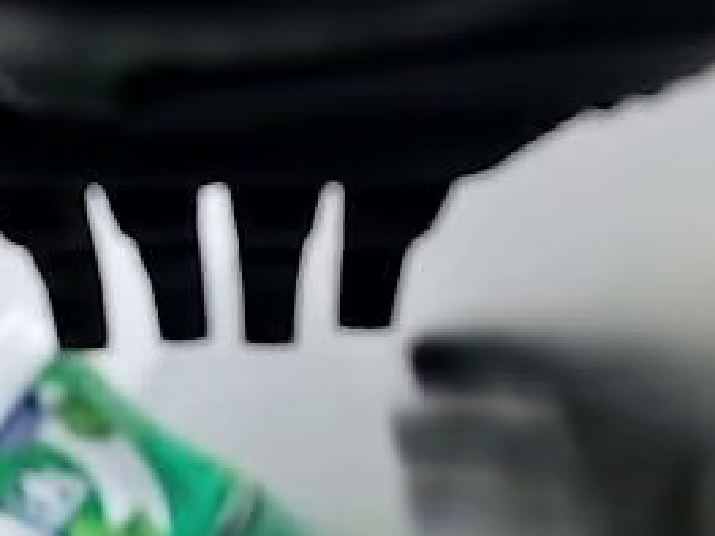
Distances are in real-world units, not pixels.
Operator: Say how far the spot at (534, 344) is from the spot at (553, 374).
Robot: The distance is about 0.8cm.
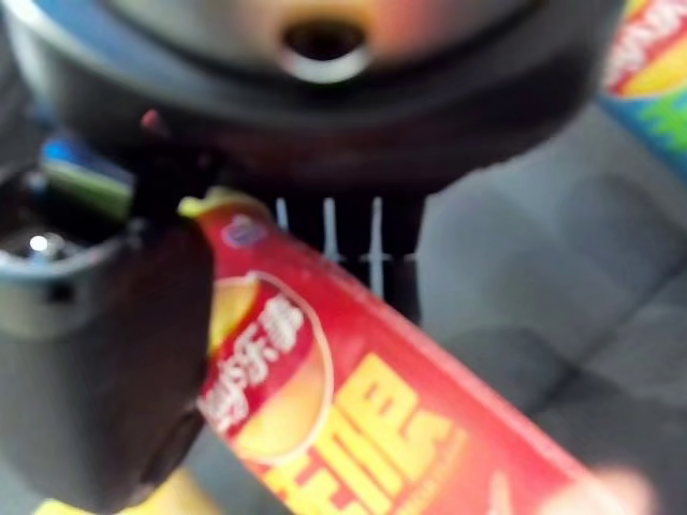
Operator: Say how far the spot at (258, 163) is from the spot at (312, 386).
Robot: The distance is about 5.2cm.
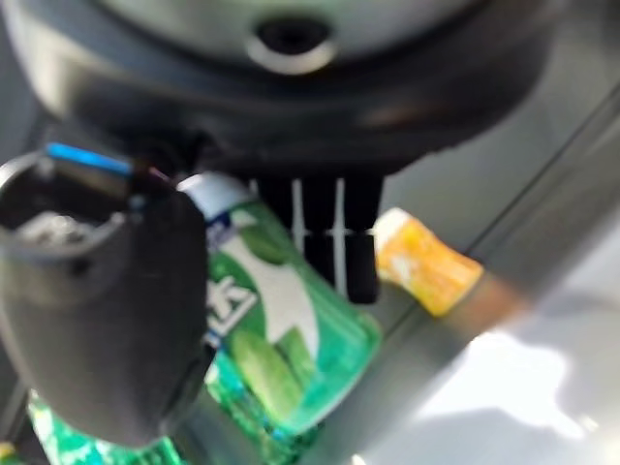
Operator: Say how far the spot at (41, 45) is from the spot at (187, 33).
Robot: The distance is about 2.4cm.
